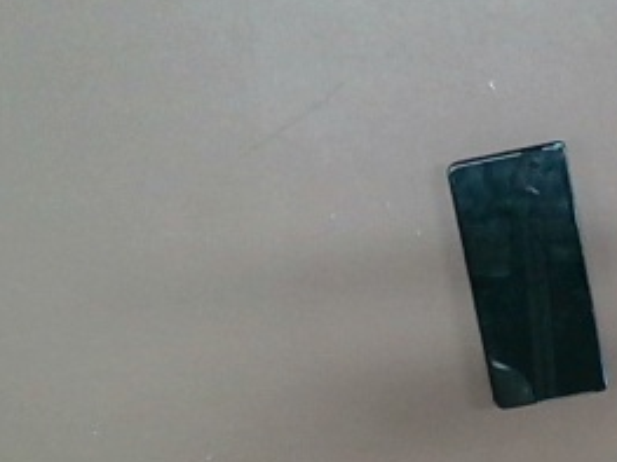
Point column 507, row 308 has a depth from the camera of 54.3 cm.
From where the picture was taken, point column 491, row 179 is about 53.3 cm away.
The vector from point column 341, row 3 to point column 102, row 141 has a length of 16.4 cm.
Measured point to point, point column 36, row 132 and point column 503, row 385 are 31.8 cm apart.
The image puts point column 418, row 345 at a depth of 55.9 cm.
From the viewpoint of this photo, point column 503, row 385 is 55.0 cm away.
